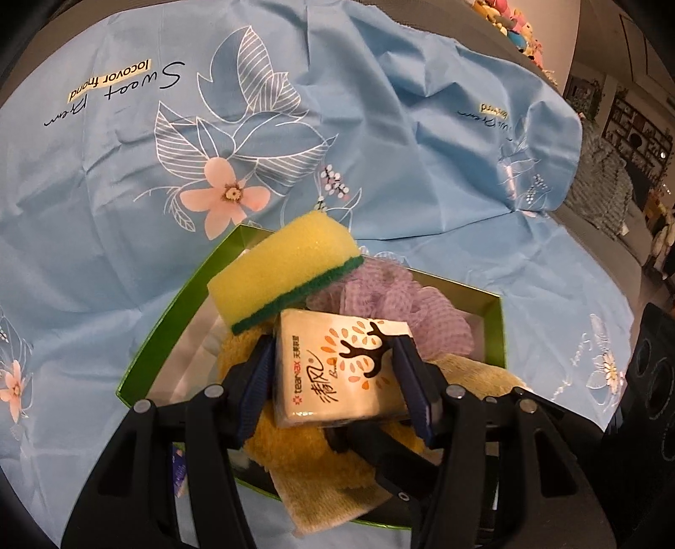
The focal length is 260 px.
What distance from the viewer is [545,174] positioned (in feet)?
1.413

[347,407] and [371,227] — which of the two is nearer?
[347,407]

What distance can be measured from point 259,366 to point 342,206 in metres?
0.260

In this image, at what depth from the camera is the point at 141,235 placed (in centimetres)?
19.7

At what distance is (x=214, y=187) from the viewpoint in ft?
0.685

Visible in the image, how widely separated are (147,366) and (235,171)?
183 millimetres

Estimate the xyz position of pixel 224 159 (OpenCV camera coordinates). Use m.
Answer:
(-0.101, -0.103, 0.197)

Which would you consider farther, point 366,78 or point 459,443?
point 366,78

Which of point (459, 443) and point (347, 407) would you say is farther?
point (347, 407)

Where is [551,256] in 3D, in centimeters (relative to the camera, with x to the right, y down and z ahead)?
(43.6, -3.8, 39.5)

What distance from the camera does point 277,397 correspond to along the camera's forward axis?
0.094m

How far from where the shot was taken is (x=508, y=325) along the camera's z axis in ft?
0.934

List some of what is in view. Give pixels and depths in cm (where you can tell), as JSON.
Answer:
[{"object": "yellow towel", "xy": [295, 448], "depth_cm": 9.0}, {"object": "tissue pack", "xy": [342, 368], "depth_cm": 10.3}, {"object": "blue flowered cloth", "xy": [127, 211], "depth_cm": 17.9}, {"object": "purple mesh puff", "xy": [401, 304]}, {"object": "sponge", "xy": [283, 270]}, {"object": "box", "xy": [169, 313], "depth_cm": 17.3}]

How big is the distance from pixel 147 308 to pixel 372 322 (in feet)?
0.899

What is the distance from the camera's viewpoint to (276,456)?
8.7cm

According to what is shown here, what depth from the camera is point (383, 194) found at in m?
0.323

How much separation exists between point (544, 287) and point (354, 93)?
407 mm

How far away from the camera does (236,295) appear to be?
0.374ft
